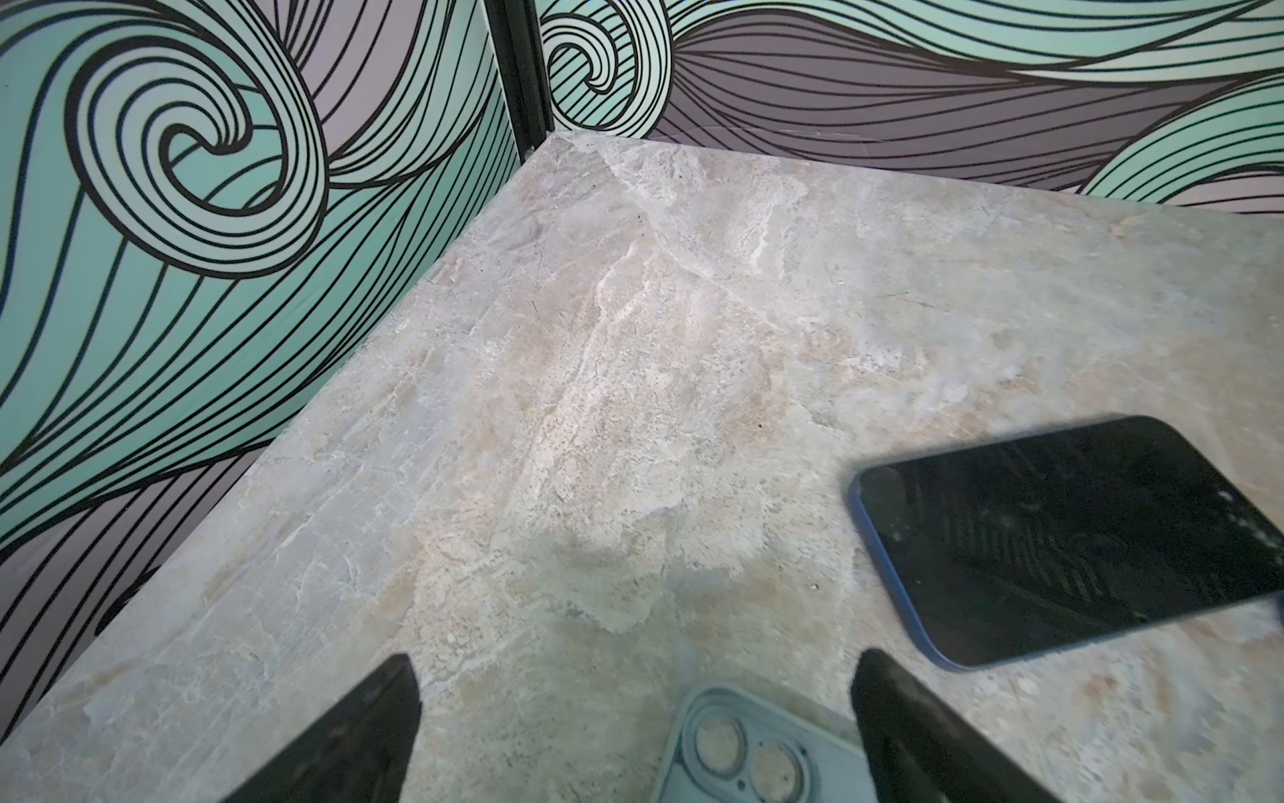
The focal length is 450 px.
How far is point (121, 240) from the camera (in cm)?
19.4
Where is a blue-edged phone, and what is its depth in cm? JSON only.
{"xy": [1058, 539], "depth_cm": 17.0}
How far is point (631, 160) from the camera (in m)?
0.364
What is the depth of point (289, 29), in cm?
23.8
